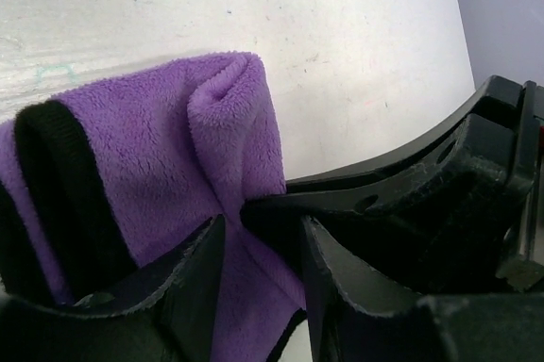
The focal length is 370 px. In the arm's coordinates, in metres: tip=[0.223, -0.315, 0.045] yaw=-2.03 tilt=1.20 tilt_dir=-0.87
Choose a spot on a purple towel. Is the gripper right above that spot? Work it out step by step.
Purple towel: at (179, 133)
Where the gripper would land: (263, 220)
Gap right in the image ~ -0.031 m
Gap up in the image ~ 0.033 m
Image right, in the arm's axes = (cos(yaw), sin(yaw)) = (cos(-2.03), sin(-2.03)) = (-0.443, -0.896)
Image up, in the arm's axes = (-sin(yaw), cos(yaw)) = (0.896, -0.443)
Move = gap right * image right + gap up * image up = -0.031 * (-0.443, -0.896) + 0.033 * (0.896, -0.443) = (0.043, 0.013) m
New position = tip + move = (0.223, -0.315) + (0.043, 0.013) = (0.266, -0.302) m
Distance to move = sqrt(0.043**2 + 0.013**2) = 0.045 m
Lined up (within 0.02 m)? 0.045 >= 0.02, so no
